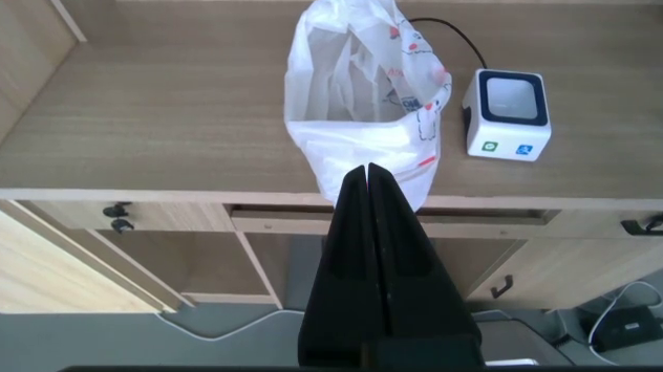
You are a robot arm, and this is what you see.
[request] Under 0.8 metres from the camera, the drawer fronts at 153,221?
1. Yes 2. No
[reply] 1.
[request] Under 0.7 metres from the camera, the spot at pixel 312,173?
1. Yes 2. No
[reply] 1.
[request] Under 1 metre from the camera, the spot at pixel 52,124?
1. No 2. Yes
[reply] 2.
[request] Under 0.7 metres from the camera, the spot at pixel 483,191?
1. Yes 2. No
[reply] 1.
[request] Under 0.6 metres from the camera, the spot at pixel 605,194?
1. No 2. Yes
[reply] 2.
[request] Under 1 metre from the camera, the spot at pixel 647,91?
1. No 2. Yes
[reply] 2.
